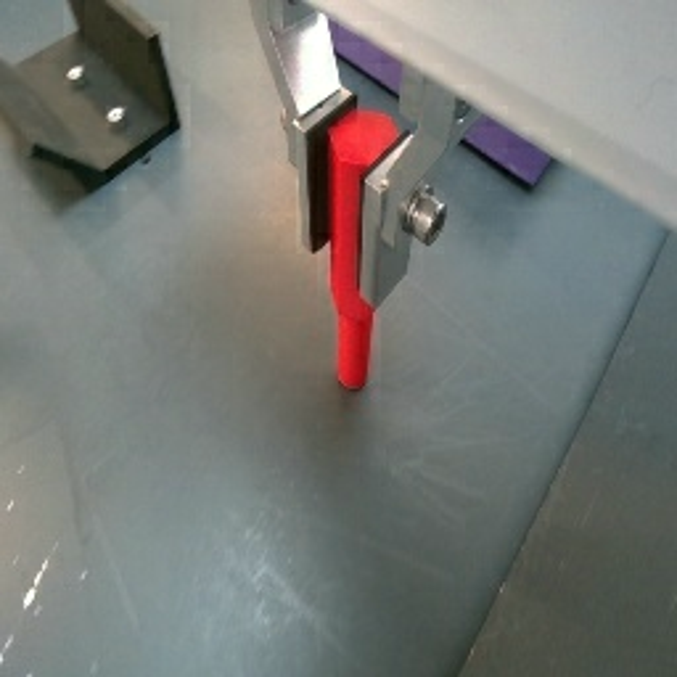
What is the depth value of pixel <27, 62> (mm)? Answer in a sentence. The photo places pixel <27, 62> at a depth of 296mm.
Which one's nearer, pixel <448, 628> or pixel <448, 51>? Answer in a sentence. Of pixel <448, 628> and pixel <448, 51>, the shallower in depth is pixel <448, 51>.
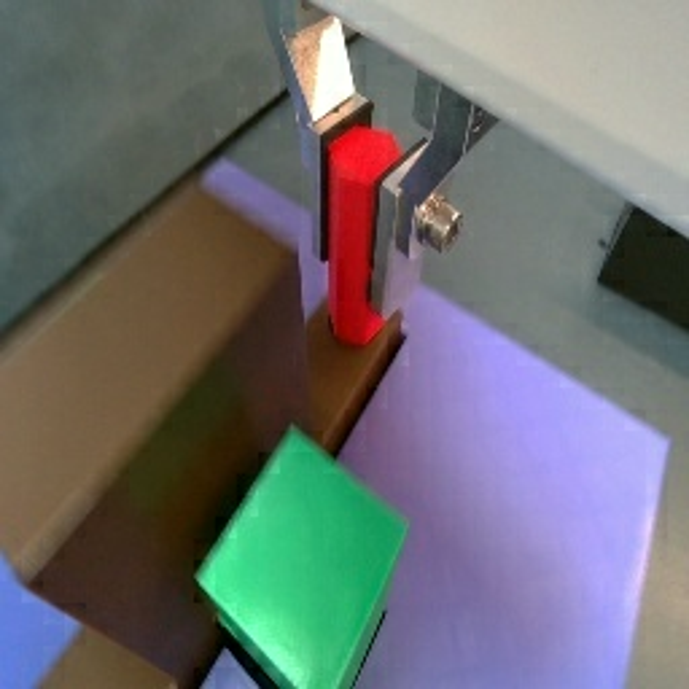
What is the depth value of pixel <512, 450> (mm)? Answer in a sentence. The photo places pixel <512, 450> at a depth of 152mm.
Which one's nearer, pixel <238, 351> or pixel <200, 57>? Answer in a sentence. Of pixel <238, 351> and pixel <200, 57>, the shallower in depth is pixel <238, 351>.
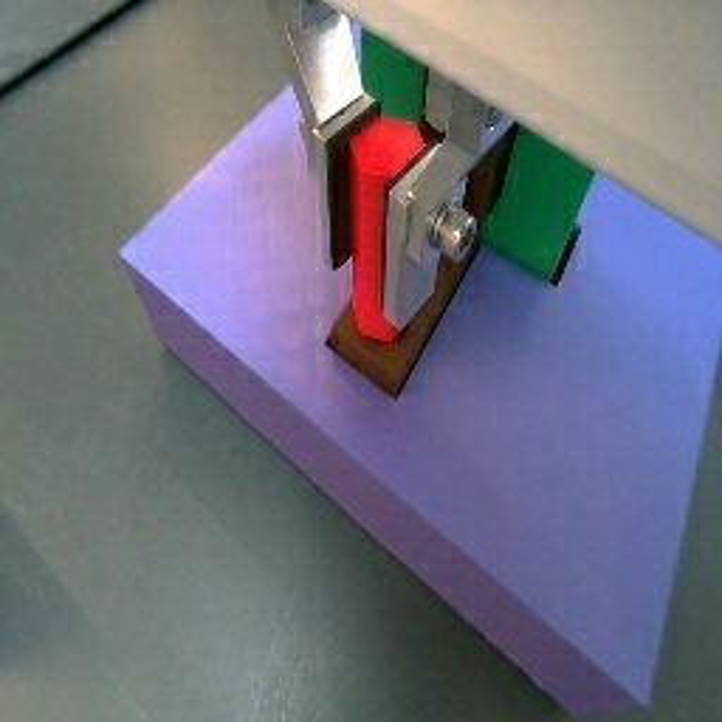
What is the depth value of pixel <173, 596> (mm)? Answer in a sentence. The photo places pixel <173, 596> at a depth of 187mm.
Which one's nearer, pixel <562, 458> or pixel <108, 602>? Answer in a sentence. Of pixel <562, 458> and pixel <108, 602>, the shallower in depth is pixel <562, 458>.
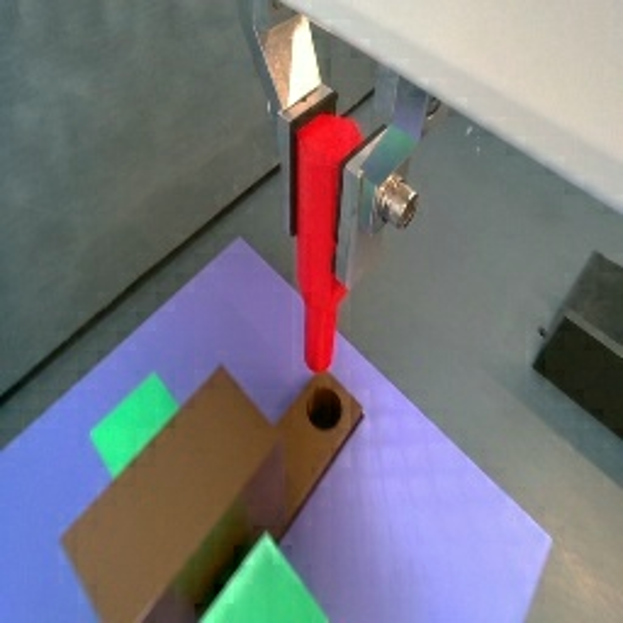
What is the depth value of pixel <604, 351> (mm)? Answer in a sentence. The photo places pixel <604, 351> at a depth of 247mm.
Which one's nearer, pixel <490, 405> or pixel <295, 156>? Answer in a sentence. Of pixel <490, 405> and pixel <295, 156>, the shallower in depth is pixel <295, 156>.
